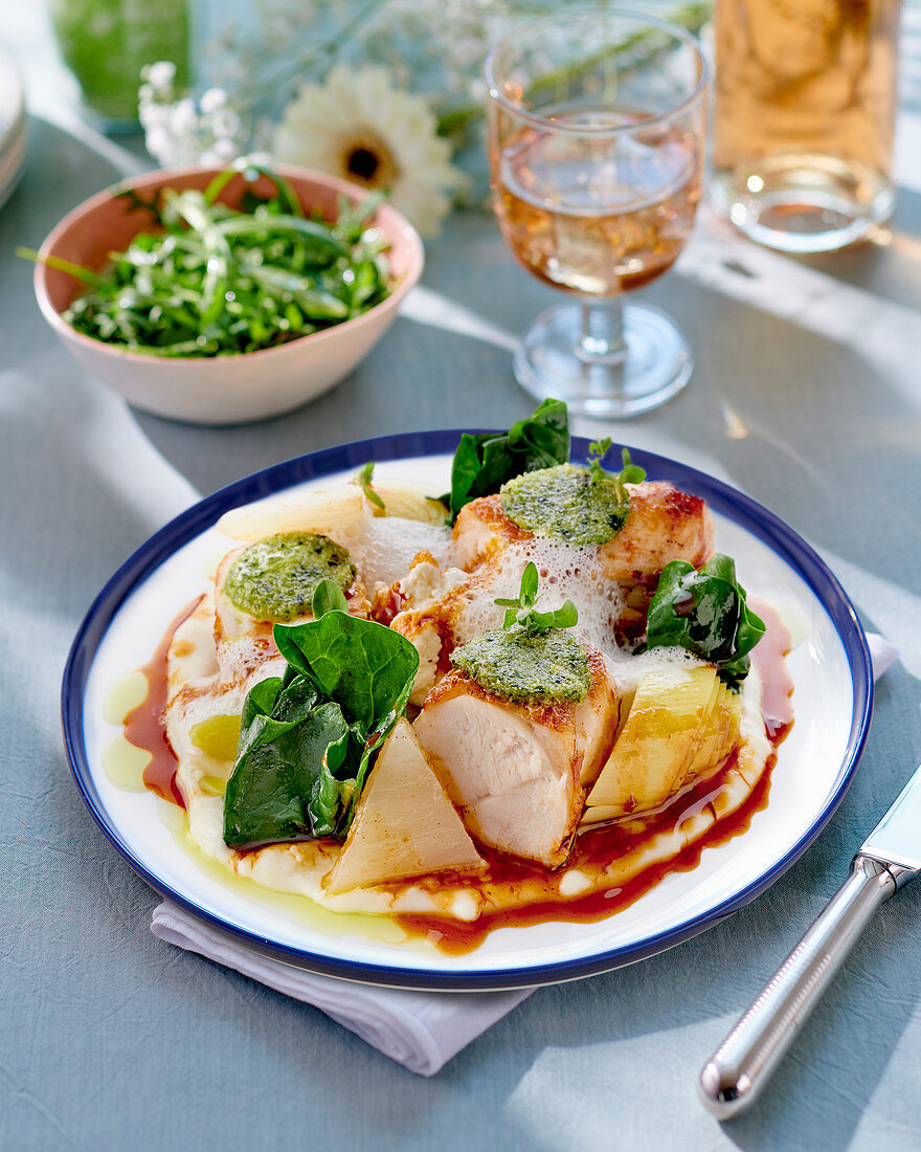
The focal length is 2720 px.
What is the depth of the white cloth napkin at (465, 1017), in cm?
82.3
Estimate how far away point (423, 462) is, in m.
0.858
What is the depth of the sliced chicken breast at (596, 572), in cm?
87.7
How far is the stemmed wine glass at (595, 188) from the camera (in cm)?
98.5
